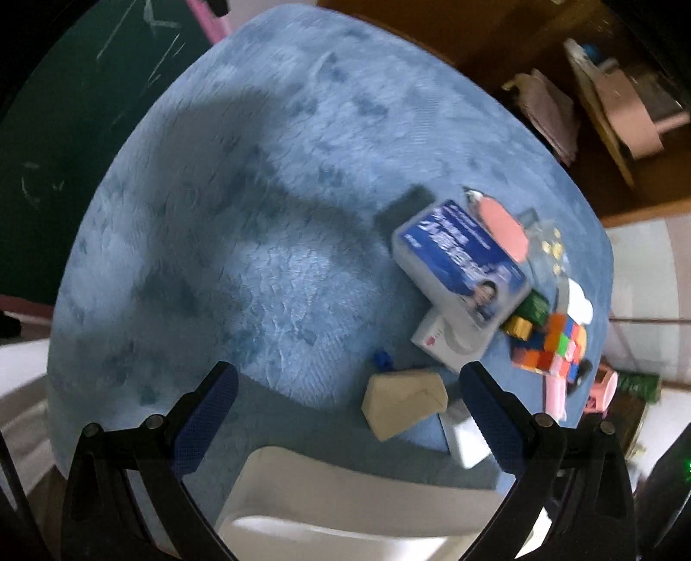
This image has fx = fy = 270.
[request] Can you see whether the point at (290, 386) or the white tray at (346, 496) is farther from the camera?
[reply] point at (290, 386)
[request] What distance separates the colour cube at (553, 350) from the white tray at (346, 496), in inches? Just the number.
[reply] 7.7
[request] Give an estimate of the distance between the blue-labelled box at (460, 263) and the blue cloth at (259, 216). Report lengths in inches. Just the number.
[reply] 5.3
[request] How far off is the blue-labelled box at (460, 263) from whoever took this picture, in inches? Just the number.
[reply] 6.0
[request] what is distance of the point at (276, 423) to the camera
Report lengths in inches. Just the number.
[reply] 6.6
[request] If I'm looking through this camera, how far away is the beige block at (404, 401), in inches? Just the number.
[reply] 6.5
